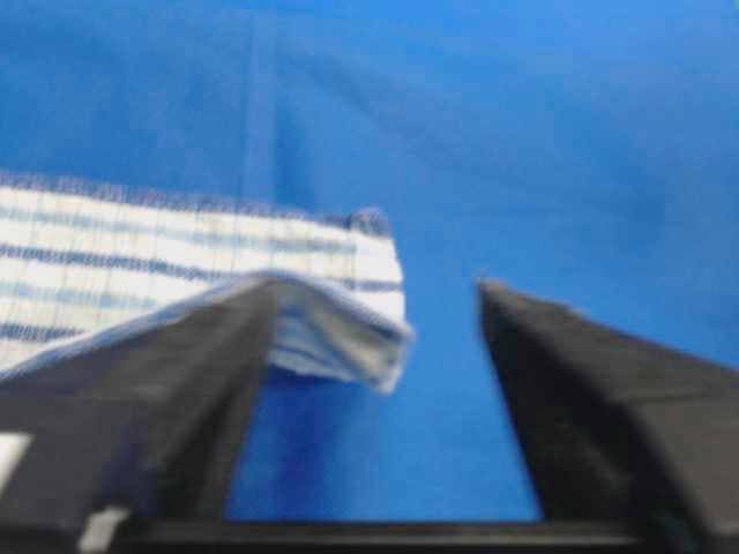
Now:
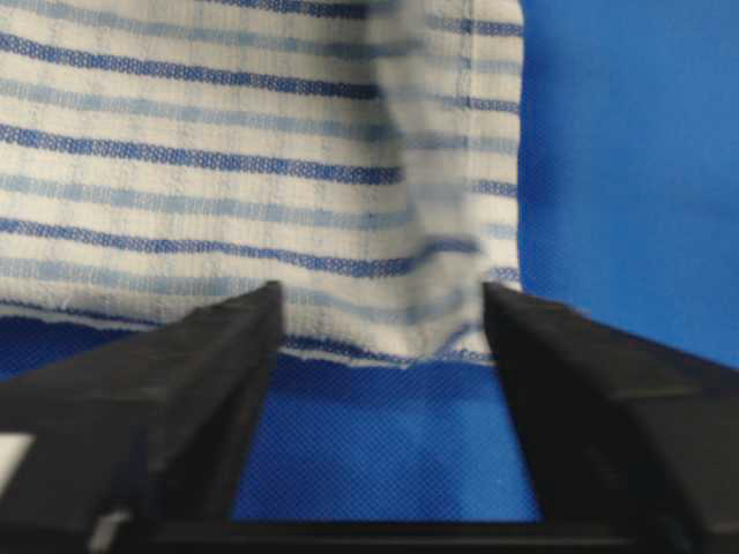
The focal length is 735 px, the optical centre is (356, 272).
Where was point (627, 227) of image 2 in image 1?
[402, 465]
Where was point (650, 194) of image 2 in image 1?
[425, 429]
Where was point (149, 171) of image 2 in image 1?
out of view
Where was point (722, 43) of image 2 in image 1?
[494, 275]
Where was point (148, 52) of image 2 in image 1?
out of view
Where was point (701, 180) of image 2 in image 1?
[474, 411]
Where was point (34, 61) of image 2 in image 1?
out of view
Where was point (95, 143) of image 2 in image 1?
out of view
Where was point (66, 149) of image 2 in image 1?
out of view
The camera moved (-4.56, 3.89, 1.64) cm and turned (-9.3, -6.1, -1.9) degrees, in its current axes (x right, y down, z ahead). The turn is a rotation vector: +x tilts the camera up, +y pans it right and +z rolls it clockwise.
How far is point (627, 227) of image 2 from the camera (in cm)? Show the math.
Match in image 1: (402, 465)
Lens distortion: small
With the camera's turn undone = (402, 465) rotated by (9.3, 6.1, 1.9) degrees = (475, 346)
Parallax in x = 475 − 627 = -152 px
Pixels from centre = 475 − 356 = 119 px
Depth = (focal length × move right − pixels from centre × move ahead) / parallax = (735 × (-4.56) − 119 × 1.64) / (-152) = (-3351.6 − 195.16) / (-152) = -3546.76 / (-152) = 23.3 cm
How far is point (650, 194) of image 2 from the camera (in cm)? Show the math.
Match in image 1: (425, 429)
Lens distortion: small
With the camera's turn undone = (425, 429) rotated by (9.3, 6.1, 1.9) degrees = (500, 312)
Parallax in x = 500 − 650 = -150 px
Pixels from centre = 500 − 356 = 144 px
Depth = (focal length × move right − pixels from centre × move ahead) / parallax = (735 × (-4.56) − 144 × 1.64) / (-150) = (-3351.6 − 236.16) / (-150) = -3587.76 / (-150) = 23.9 cm
